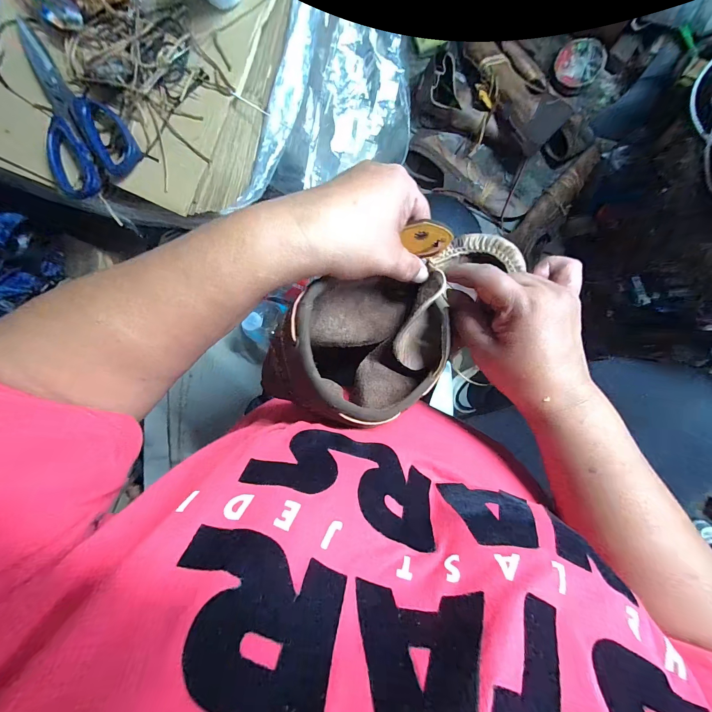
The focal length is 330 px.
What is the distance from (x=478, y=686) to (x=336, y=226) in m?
0.206

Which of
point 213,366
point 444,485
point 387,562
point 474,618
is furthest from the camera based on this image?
point 213,366

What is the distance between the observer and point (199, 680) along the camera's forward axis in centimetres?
10.4

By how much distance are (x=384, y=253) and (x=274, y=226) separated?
2.65 inches

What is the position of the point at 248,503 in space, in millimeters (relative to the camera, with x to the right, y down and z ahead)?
(-50, 69, 153)

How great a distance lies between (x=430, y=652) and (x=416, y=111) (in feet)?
2.783

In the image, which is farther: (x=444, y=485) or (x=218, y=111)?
(x=218, y=111)

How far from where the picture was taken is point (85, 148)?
12.16 inches

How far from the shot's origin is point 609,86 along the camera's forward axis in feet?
2.169

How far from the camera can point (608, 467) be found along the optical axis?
0.721 ft

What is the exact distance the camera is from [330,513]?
15.8 cm

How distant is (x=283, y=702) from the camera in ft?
0.355

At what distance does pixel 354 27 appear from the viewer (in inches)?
14.23

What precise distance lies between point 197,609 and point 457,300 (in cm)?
24.5

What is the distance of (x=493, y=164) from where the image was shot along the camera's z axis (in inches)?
27.59

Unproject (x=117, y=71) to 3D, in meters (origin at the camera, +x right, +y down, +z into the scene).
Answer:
(-0.213, -0.254, 0.293)

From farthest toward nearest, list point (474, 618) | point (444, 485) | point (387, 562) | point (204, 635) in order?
point (444, 485)
point (387, 562)
point (474, 618)
point (204, 635)

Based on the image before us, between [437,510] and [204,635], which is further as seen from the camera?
[437,510]

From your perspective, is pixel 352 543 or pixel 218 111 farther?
pixel 218 111

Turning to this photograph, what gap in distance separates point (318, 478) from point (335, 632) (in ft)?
0.200

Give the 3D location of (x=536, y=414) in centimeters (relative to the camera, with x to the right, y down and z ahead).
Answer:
(12.9, 4.2, 23.5)

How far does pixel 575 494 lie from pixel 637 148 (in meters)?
0.693

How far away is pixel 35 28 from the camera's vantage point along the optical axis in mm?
312
